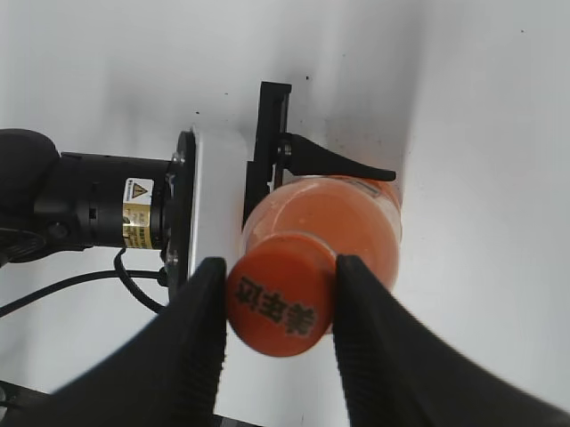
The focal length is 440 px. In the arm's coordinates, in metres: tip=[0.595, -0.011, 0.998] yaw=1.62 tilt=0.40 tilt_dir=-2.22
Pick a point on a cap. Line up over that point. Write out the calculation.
Cap: at (280, 305)
Going straight down, the gripper lands at: (283, 289)
Error right in the image ≈ 0.004 m
Error up in the image ≈ 0.003 m
Image right, in the arm's axes = (cos(yaw), sin(yaw)) = (cos(1.62), sin(1.62)) = (-0.049, 0.999)
Image up, in the arm's axes = (-sin(yaw), cos(yaw)) = (-0.999, -0.049)
Move = error right × image right + error up × image up = 0.004 × (-0.049, 0.999) + 0.003 × (-0.999, -0.049) = (-0.003, 0.004) m
Target = tip + move = (0.595, -0.011) + (-0.003, 0.004) = (0.592, -0.007) m
Distance to move = √((-0.003)² + 0.004²) = 0.005 m
Already lined up (within 0.02 m)? 0.005 < 0.02, so yes
